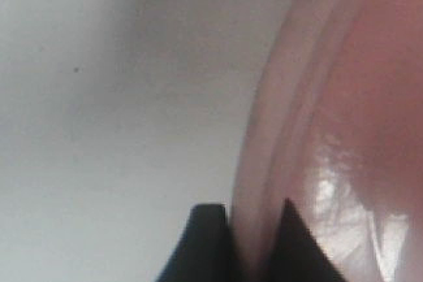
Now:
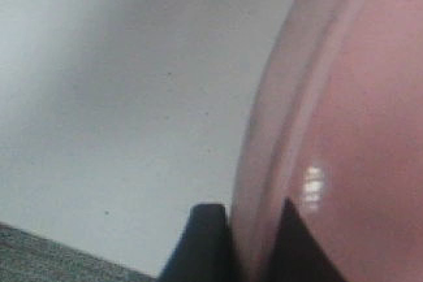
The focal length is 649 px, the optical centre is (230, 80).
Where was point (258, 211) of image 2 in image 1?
moved
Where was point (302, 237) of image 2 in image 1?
on the gripper
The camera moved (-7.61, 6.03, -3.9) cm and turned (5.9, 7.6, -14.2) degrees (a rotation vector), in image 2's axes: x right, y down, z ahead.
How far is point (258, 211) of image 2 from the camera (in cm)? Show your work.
In image 1: it moved, so can't triangulate
Estimated depth ≈ 9.9 cm
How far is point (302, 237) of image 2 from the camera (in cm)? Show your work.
In image 1: it moves with the camera, so can't triangulate
Estimated depth ≈ 10.2 cm
